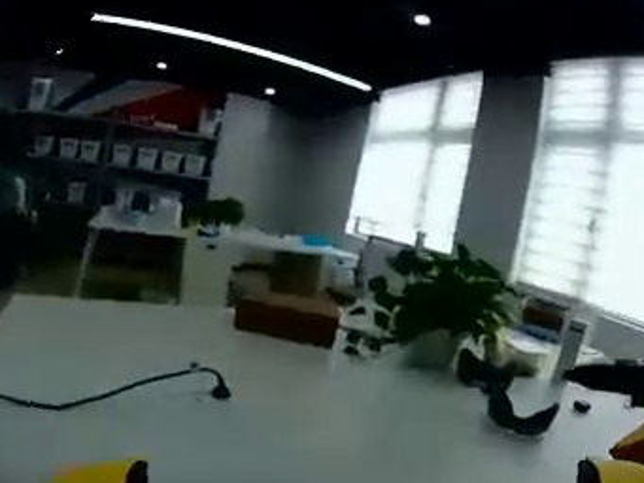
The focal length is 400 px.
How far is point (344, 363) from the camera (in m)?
1.054
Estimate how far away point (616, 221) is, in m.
2.263
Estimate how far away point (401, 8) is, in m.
2.992
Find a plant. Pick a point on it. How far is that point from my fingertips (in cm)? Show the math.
Where the fingertips would meet: pixel (368, 436), depth ~ 12.4 cm
Plant: pixel (454, 293), depth ~ 114.0 cm
Forward = object depth - fingertip depth = 114.0 - 12.4 = 101.6 cm
Right of the fingertips ~ 22.7 cm
Down from the fingertips ~ -2.0 cm
Distance = sqrt(forward**2 + right**2 + down**2) = sqrt(101.6**2 + 22.7**2 + (-2.0)**2) = 104.1 cm
